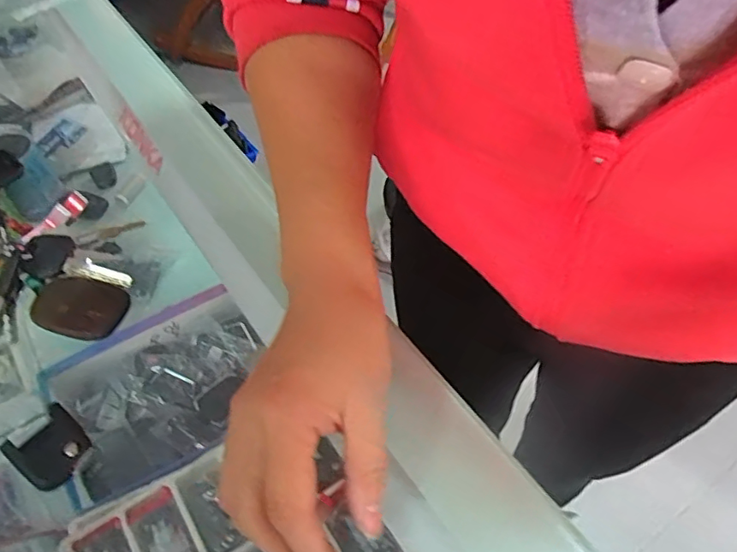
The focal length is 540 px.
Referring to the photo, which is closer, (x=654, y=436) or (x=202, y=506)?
(x=202, y=506)

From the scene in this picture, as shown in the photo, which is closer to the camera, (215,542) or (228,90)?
(215,542)

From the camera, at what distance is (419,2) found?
0.605 feet

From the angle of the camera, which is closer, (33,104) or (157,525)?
(157,525)

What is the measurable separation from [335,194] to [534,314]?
140 mm

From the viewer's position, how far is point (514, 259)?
0.31 metres

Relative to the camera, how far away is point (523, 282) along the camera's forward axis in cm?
31.3

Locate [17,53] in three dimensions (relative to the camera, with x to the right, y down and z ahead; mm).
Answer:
(-604, -377, 938)

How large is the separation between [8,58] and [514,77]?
1.05 metres

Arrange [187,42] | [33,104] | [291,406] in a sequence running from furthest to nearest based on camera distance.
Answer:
[187,42], [33,104], [291,406]

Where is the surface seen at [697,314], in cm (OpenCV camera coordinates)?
(17.9, 2.3, 30.3)

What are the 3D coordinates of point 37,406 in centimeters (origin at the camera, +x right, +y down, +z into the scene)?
(-35.4, 14.1, 55.1)

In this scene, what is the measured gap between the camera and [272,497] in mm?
197

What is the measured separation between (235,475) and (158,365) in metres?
0.40

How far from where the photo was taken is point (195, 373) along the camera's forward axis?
1.896ft

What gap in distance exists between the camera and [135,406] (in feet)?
1.85

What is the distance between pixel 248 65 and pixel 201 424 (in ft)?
1.27

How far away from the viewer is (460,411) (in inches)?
11.37

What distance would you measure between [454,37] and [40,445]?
260mm

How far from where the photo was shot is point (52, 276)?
12.98 inches

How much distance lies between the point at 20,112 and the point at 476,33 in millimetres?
936

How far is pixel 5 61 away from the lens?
0.92 m

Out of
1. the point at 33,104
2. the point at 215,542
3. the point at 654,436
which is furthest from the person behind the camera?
the point at 33,104
